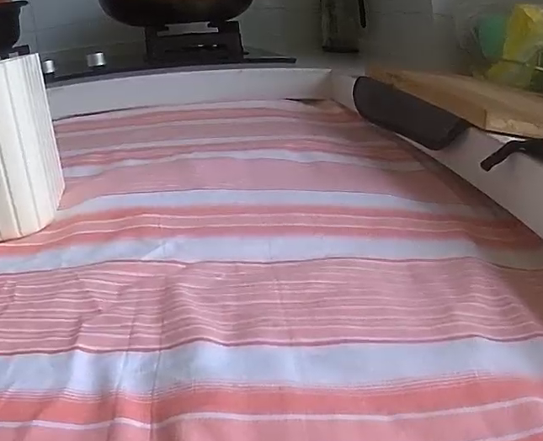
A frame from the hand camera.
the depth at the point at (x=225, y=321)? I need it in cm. 24.0 centimeters.
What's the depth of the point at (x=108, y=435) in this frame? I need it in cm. 16.8 centimeters.
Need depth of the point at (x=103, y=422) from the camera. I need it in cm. 17.5 centimeters.
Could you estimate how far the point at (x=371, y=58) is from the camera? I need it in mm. 1169 millimeters.
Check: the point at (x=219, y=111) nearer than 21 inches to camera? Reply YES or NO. NO.
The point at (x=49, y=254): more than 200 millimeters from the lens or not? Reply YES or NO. YES.
